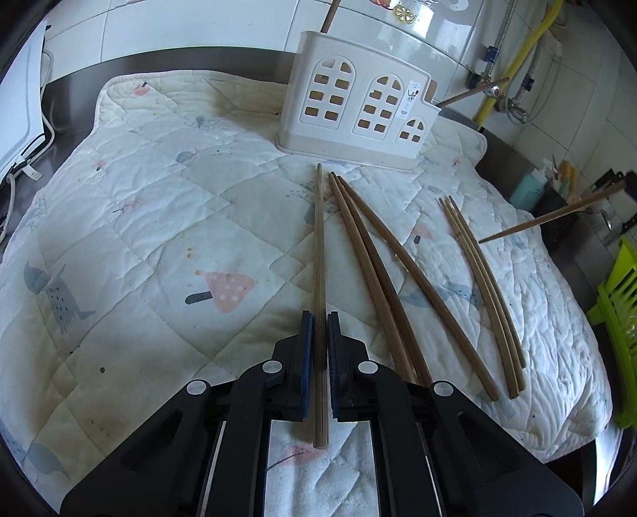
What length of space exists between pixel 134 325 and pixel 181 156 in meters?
0.179

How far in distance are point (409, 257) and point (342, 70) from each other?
194mm

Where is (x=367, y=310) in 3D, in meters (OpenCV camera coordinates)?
(0.028, 0.032, 0.141)

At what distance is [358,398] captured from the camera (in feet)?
0.217

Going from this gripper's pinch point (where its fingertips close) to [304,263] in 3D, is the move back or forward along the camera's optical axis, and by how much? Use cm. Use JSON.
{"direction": "forward", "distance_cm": 2.3}

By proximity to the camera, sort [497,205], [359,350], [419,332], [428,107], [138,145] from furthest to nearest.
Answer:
[497,205] > [428,107] > [138,145] > [419,332] > [359,350]

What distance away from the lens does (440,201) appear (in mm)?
278

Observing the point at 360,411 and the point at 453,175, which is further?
the point at 453,175

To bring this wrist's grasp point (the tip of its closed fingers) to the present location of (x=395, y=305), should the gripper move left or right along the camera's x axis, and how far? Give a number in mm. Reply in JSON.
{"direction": "right", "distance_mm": 46}

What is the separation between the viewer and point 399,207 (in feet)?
0.772

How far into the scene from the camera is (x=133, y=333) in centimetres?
9.1

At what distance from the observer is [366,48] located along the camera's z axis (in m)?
0.175

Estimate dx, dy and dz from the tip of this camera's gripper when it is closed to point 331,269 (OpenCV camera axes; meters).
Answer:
(0.007, -0.027, 0.026)

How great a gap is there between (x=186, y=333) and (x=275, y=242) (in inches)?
3.21

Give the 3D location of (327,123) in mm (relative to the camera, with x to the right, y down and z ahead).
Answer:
(7, -146, 241)

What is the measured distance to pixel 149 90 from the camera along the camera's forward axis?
0.233 m

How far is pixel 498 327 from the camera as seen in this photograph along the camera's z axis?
155 mm

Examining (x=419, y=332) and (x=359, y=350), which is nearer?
(x=359, y=350)

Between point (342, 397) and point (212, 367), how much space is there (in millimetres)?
63

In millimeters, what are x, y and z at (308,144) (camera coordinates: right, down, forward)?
(-14, -127, 257)

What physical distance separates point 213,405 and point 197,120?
350 mm

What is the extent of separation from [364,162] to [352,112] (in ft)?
0.223

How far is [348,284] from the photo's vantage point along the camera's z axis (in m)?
0.151

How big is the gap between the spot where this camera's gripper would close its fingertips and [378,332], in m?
0.034

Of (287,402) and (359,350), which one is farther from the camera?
(359,350)

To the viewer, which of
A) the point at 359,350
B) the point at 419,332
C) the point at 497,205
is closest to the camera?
the point at 359,350

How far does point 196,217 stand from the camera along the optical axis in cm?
15.4
